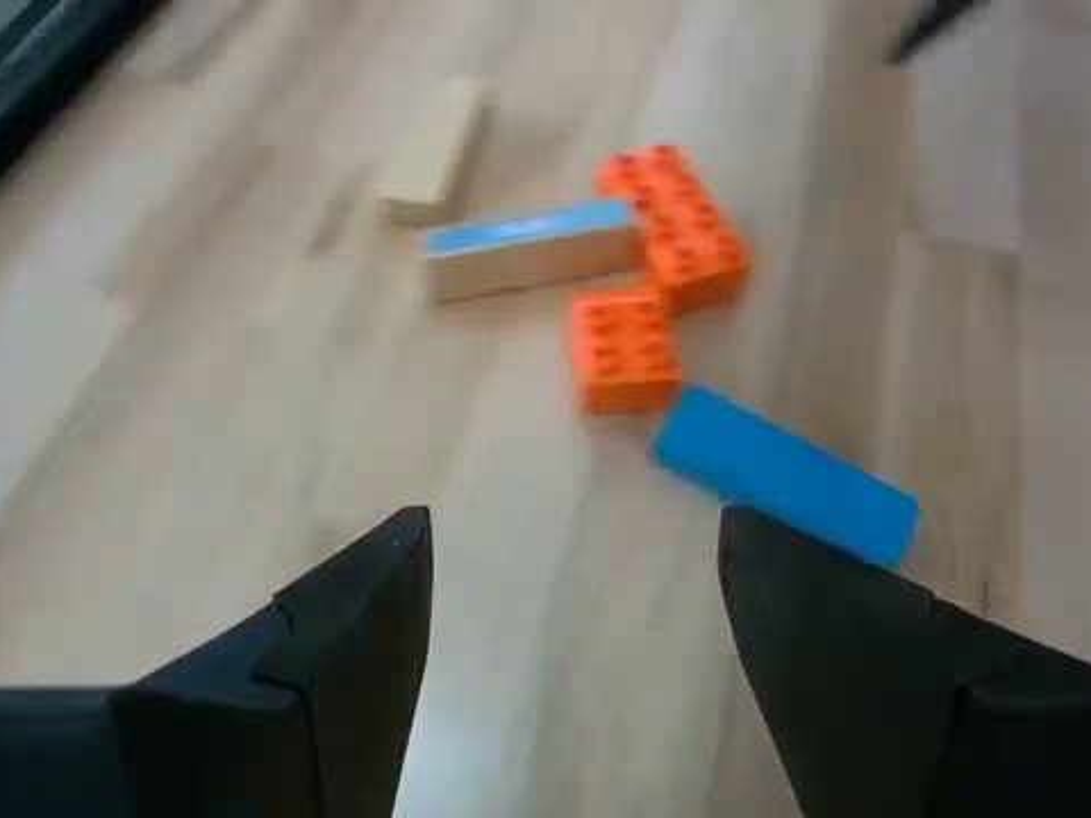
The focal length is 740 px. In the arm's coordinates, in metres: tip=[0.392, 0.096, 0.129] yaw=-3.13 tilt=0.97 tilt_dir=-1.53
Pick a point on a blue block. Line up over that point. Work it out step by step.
Blue block: at (735, 453)
Spot straight below the gripper: (562, 724)
Error right in the picture ≈ 0.055 m
Error up in the picture ≈ 0.071 m
Picture right, in the arm's axes = (cos(yaw), sin(yaw)) = (cos(-3.13), sin(-3.13)) = (-1.000, -0.012)
Picture up, in the arm's axes = (-sin(yaw), cos(yaw)) = (0.012, -1.000)
Move = error right · picture right + error up · picture up = 0.055 · (-1.000, -0.012) + 0.071 · (0.012, -1.000) = (-0.054, -0.072) m
Target = tip + move = (0.392, 0.096) + (-0.054, -0.072) = (0.338, 0.024) m
Length of the move = √((-0.054)² + (-0.072)²) = 0.090 m
Lined up already (within 0.02 m)? 0.090 ≥ 0.02, so no
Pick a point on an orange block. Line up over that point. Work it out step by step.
Orange block: at (623, 344)
Spot straight below the gripper: (562, 724)
Error right in the picture ≈ 0.023 m
Error up in the picture ≈ 0.108 m
Picture right, in the arm's axes = (cos(yaw), sin(yaw)) = (cos(-3.13), sin(-3.13)) = (-1.000, -0.012)
Picture up, in the arm's axes = (-sin(yaw), cos(yaw)) = (0.012, -1.000)
Move = error right · picture right + error up · picture up = 0.023 · (-1.000, -0.012) + 0.108 · (0.012, -1.000) = (-0.022, -0.108) m
Target = tip + move = (0.392, 0.096) + (-0.022, -0.108) = (0.370, -0.012) m
Length of the move = √((-0.022)² + (-0.108)²) = 0.110 m
Lined up already (within 0.02 m)? 0.110 ≥ 0.02, so no
